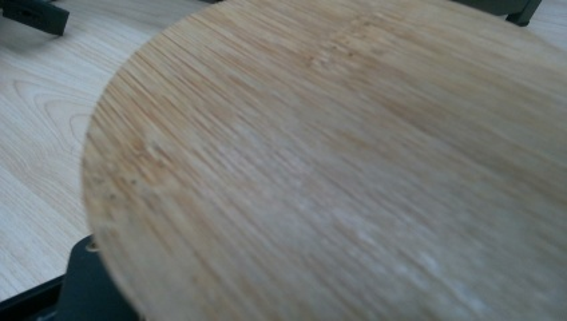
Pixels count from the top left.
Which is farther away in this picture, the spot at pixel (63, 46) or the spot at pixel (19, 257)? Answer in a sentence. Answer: Ranking the spot at pixel (63, 46) and the spot at pixel (19, 257) by depth, the farther comes out as the spot at pixel (63, 46).
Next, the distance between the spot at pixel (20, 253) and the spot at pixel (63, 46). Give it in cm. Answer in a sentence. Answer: The distance separating the spot at pixel (20, 253) and the spot at pixel (63, 46) is roughly 19.7 centimeters.
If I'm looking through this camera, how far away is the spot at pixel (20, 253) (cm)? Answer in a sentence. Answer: The spot at pixel (20, 253) has a depth from the camera of 13.3 centimeters.
